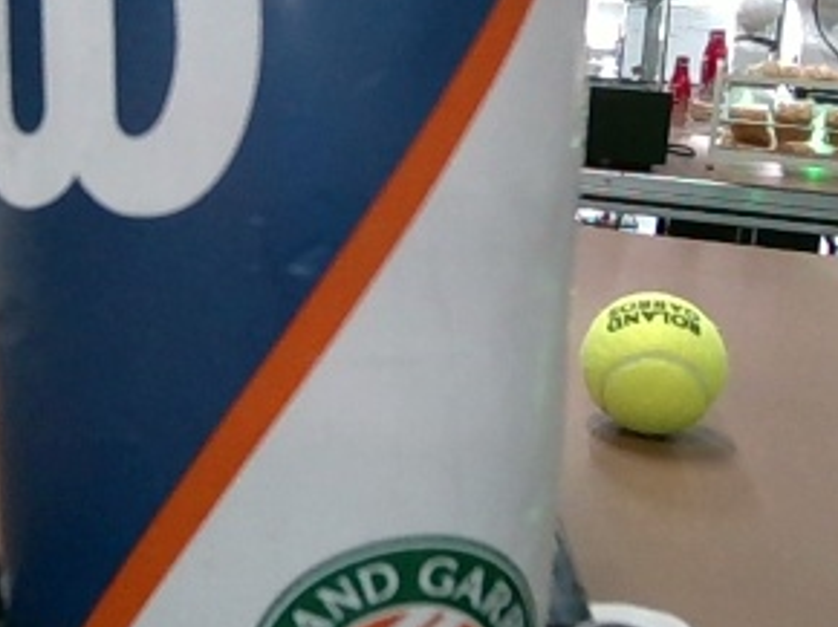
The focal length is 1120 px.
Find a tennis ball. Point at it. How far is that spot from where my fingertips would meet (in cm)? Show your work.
Where the fingertips would meet: pixel (296, 583), depth ≈ 16.4 cm
Tennis ball: pixel (657, 365), depth ≈ 50.8 cm
Forward = object depth - fingertip depth = 50.8 - 16.4 = 34.4 cm
Right of the fingertips ≈ 14.2 cm
Down from the fingertips ≈ 3.1 cm
Distance = √(forward² + right² + down²) = √(34.4² + 14.2² + 3.1²) = 37.3 cm
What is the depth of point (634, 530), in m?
0.424
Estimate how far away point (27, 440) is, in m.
0.105
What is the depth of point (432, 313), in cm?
9.8
